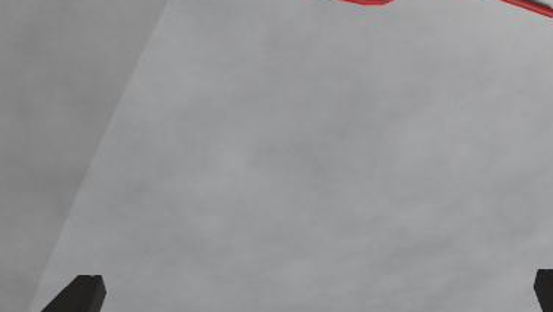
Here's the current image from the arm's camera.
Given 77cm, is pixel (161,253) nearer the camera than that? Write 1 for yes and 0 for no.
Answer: 1
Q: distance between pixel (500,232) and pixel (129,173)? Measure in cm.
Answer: about 22.2cm
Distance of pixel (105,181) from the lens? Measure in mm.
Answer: about 305mm
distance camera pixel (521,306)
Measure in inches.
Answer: about 17.6in
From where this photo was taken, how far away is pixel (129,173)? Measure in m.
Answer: about 0.303m
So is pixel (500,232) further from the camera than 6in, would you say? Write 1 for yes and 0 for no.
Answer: 1
